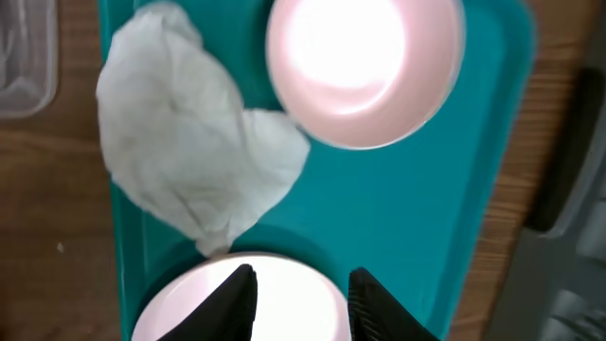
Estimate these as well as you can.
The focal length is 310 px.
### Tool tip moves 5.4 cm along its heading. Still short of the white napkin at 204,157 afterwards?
yes

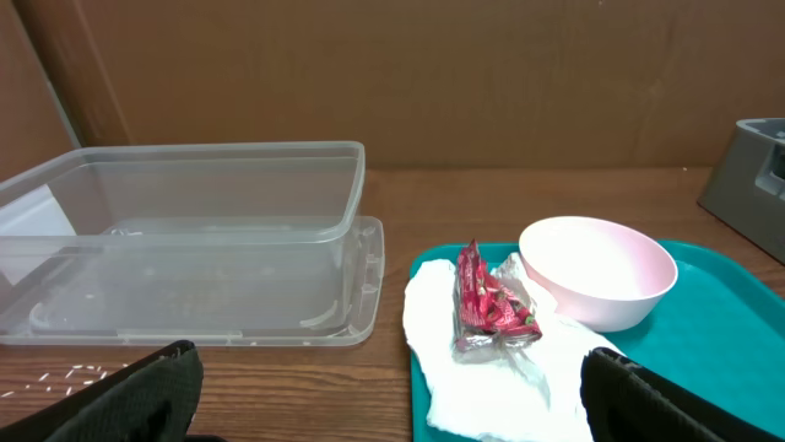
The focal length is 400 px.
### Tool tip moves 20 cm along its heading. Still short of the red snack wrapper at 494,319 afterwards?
no

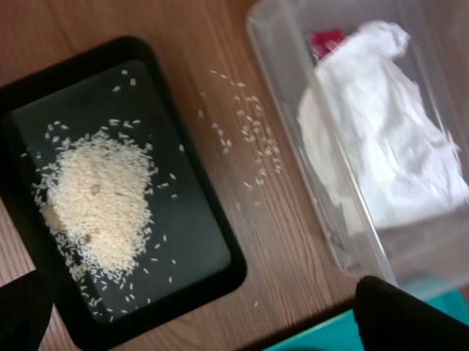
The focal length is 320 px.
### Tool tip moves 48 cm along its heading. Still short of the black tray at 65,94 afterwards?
no

